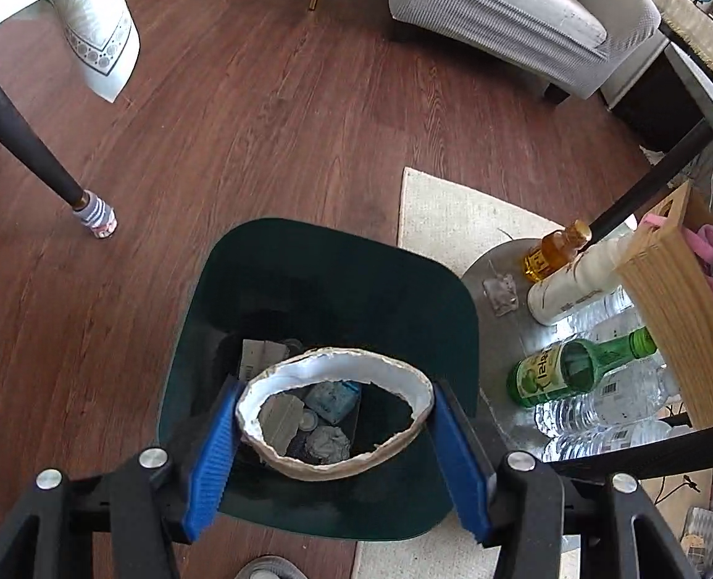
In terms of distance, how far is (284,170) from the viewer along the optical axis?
658mm

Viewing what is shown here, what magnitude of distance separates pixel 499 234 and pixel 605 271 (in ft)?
1.20

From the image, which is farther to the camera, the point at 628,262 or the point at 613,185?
the point at 613,185

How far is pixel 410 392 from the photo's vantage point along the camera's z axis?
117 millimetres

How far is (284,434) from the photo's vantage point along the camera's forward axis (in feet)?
1.43

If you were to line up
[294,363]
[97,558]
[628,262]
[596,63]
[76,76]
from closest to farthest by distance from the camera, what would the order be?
[294,363]
[628,262]
[97,558]
[76,76]
[596,63]

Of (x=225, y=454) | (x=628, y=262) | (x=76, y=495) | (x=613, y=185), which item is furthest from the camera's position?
(x=613, y=185)

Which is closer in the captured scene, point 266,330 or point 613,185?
point 266,330

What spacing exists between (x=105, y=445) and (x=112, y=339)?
157 millimetres

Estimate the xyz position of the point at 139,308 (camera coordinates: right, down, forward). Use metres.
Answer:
(-0.321, 0.028, 0.498)

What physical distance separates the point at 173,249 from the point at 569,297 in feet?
1.89

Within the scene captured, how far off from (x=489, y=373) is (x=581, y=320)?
0.15 meters

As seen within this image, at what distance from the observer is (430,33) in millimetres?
1028

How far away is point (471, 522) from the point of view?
0.230ft

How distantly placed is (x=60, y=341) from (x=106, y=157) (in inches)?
14.18

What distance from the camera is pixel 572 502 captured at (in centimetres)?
6.5

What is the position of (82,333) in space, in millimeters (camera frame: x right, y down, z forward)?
(-408, 66, 457)

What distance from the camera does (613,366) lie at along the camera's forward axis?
0.32 m

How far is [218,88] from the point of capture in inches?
27.83

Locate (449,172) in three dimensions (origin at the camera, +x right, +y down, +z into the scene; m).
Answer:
(0.199, -0.246, 0.760)

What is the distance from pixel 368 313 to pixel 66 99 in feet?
2.78

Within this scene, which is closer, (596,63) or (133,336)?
(133,336)

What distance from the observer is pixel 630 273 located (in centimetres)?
26.1
